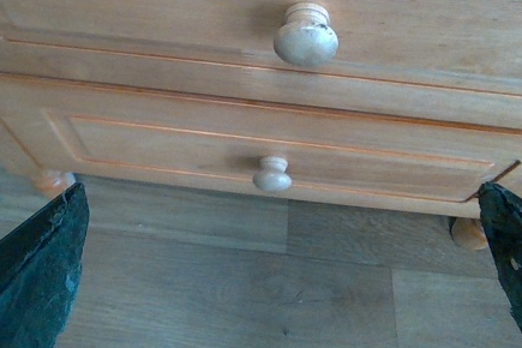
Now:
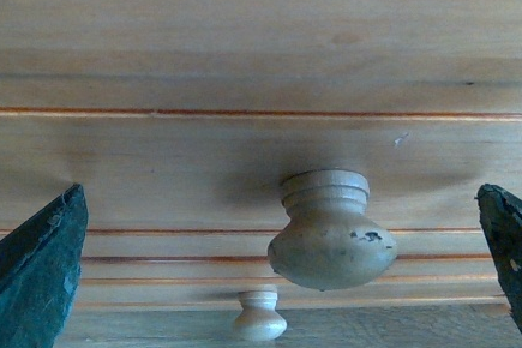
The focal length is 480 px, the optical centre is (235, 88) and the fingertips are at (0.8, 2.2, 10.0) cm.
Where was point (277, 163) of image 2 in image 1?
out of view
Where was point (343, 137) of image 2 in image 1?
out of view
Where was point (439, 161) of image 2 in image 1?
[362, 0]
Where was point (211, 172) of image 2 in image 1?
out of view
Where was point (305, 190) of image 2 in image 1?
[295, 10]
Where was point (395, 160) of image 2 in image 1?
out of view
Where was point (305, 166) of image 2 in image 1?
out of view
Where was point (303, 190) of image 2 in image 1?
[295, 10]
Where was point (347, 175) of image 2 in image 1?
[316, 6]
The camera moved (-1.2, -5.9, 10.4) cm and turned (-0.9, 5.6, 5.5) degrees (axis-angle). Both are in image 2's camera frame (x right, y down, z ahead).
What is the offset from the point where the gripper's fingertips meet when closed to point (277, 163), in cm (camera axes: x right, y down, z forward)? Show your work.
In image 1: out of view, so can't triangulate
Depth by eye ≈ 9.2 cm
Right of the camera = (x − centre x) × depth ÷ focal length = (277 − 235) × 9.2 ÷ 480 = 0.8 cm
Down from the camera = (y − centre y) × depth ÷ focal length = (163 − 88) × 9.2 ÷ 480 = 1.4 cm
From the fingertips = (right, down, depth) − fingertips = (0.8, 1.4, 9.2) − (0.8, 2.2, 10.0) = (0.0, -0.8, -0.8) cm
Between the fingers? maybe
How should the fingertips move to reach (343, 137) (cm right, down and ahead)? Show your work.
In image 1: out of view, so can't triangulate
Depth by eye ≈ 8.2 cm
Right of the camera = (x − centre x) × depth ÷ focal length = (343 − 235) × 8.2 ÷ 480 = 1.8 cm
Down from the camera = (y − centre y) × depth ÷ focal length = (137 − 88) × 8.2 ÷ 480 = 0.8 cm
From the fingertips = (right, down, depth) − fingertips = (1.8, 0.8, 8.2) − (0.8, 2.2, 10.0) = (1.0, -1.4, -1.8) cm
Between the fingers? no
